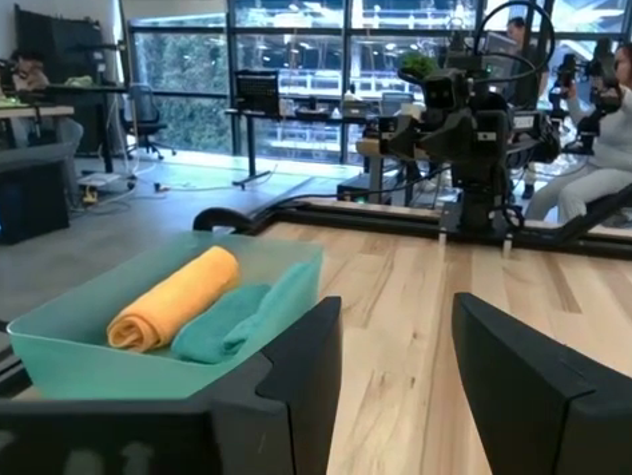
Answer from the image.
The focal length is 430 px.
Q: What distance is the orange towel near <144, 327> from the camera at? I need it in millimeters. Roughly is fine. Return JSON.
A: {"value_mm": 358}
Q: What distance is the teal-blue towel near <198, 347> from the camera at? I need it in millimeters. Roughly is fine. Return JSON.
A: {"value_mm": 354}
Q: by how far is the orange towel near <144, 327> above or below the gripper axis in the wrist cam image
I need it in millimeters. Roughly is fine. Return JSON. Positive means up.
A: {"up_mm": -136}
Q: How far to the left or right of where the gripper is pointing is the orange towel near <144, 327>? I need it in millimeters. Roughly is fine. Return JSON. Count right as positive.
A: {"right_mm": -185}
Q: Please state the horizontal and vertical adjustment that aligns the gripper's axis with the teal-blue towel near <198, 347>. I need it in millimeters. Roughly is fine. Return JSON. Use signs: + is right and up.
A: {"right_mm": -140, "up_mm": -149}
